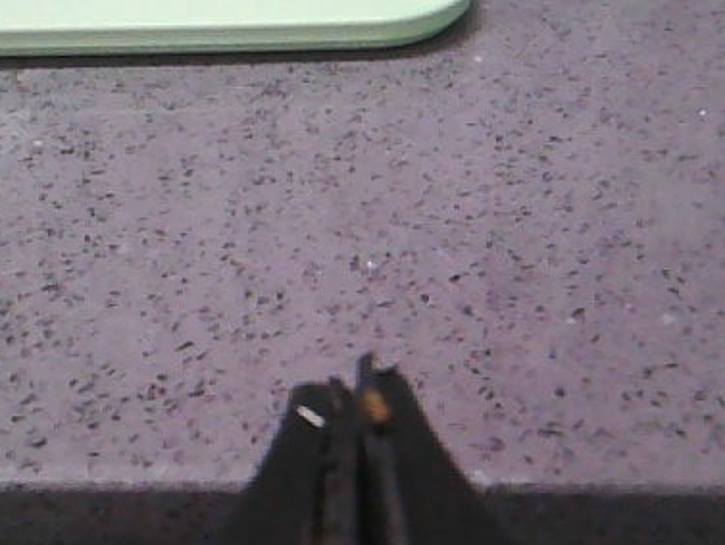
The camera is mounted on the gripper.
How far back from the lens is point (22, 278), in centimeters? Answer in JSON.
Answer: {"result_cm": 22.0}
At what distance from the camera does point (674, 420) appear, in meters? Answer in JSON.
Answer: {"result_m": 0.183}
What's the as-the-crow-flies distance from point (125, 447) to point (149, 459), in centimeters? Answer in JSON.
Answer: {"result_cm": 0.6}
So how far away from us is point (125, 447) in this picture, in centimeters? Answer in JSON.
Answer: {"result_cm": 18.1}
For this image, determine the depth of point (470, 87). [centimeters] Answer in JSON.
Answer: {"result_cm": 28.4}
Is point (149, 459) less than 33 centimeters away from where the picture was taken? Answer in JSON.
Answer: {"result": true}
